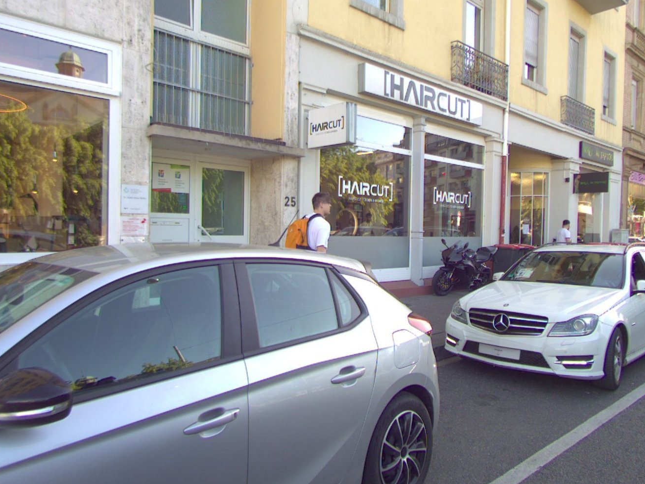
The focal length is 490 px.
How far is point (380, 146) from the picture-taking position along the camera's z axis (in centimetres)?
946

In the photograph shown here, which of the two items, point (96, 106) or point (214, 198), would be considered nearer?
point (96, 106)

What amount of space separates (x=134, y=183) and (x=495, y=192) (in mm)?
9076

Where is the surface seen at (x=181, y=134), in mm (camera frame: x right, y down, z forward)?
(-1829, -1336, 6197)

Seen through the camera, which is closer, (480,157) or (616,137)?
(480,157)

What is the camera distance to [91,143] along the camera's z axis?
6974mm

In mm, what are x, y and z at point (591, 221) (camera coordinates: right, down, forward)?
(9949, -741, 18314)

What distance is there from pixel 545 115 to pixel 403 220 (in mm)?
6234

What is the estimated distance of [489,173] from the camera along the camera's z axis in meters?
12.2

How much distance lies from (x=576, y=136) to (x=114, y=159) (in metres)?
14.3

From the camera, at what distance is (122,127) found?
595 centimetres

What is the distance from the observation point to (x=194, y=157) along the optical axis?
24.8 ft

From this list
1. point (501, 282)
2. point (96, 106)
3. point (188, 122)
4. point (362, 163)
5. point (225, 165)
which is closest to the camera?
point (501, 282)

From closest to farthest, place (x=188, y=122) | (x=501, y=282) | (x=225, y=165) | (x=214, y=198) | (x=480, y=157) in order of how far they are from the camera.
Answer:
(x=501, y=282), (x=188, y=122), (x=225, y=165), (x=214, y=198), (x=480, y=157)

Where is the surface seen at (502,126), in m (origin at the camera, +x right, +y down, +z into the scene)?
(4.52, -2.79, 12.31)

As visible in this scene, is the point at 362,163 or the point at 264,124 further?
the point at 362,163

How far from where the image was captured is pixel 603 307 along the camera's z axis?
4.91m

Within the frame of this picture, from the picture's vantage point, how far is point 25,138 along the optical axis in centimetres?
1027

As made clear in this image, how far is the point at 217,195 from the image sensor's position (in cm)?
919

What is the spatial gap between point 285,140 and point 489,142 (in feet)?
22.2

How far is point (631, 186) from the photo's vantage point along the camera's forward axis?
18.9m

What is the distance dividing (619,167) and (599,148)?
6.65 feet

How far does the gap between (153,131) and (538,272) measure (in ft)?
18.5
